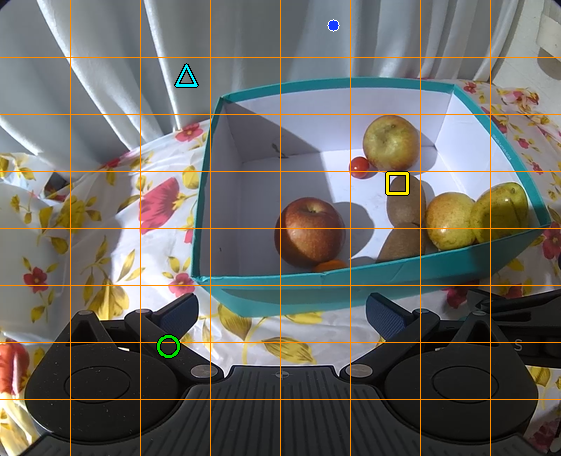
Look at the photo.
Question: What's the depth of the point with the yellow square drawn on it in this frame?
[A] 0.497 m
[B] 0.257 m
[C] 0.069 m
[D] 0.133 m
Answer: [B] 0.257 m

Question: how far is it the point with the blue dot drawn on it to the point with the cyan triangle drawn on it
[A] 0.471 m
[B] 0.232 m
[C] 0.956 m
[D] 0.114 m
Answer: [B] 0.232 m

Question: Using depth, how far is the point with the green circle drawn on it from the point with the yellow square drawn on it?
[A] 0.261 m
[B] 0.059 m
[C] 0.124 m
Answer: [A] 0.261 m

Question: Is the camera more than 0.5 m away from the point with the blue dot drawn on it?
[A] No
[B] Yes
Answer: [A] No

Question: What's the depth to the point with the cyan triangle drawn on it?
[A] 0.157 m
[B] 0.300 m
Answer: [B] 0.300 m

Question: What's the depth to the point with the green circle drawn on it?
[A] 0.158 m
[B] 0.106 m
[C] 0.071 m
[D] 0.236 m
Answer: [C] 0.071 m

